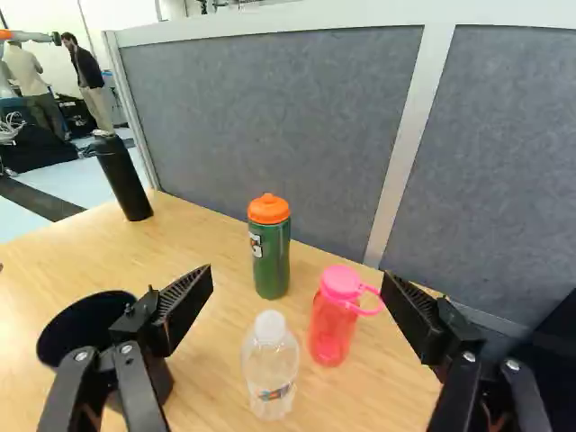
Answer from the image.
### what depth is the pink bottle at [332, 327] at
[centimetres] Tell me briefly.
The pink bottle at [332, 327] lies at roughly 29.1 cm from the camera.

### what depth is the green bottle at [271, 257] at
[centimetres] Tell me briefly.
The green bottle at [271, 257] lies at roughly 37.9 cm from the camera.

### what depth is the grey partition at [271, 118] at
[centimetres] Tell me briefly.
The grey partition at [271, 118] lies at roughly 50.5 cm from the camera.

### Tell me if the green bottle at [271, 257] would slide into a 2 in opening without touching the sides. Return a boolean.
false

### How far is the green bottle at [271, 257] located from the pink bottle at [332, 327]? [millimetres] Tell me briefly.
distance from the green bottle at [271, 257] to the pink bottle at [332, 327] is roughly 151 mm

